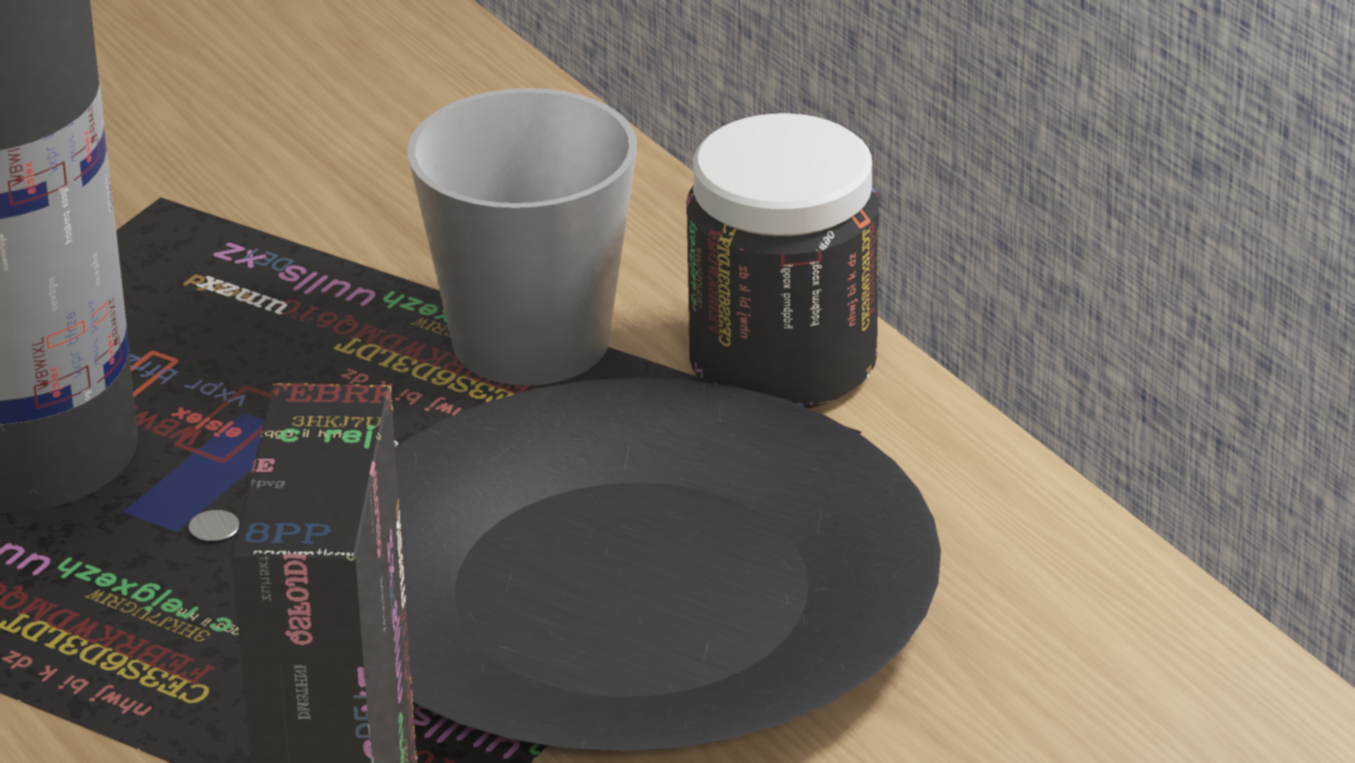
Depth reading at the plate at [652, 563]? In feet, please. No need to be exact. Just the number.
=> 5
please estimate depth for the jar at [783, 259]
In feet, please. No need to be exact. Just the number.
=> 5
What's nearer the camera in this picture, the coin at [214, 527] or the spot at [1348, 188]?
=> coin at [214, 527]
Please report the distance between the lens and the spot at [466, 359]. In feet, please. No need to be exact. Just the number.
=> 5
How far into the scene is the cup at [529, 256], counting from the camera? In feet, please. No need to be exact. Just the number.
=> 5
Report the point-to-point distance between the spot at [1348, 188] and the spot at [707, 720]. In feet, please. No need to be exact. Just the number.
=> 2
Is the spot at [810, 159] less than 3 ft from the camera? (Y/N)
=> N
is the spot at [242, 253] nearer to camera compared to the spot at [1292, 712]
(Y/N)
=> N
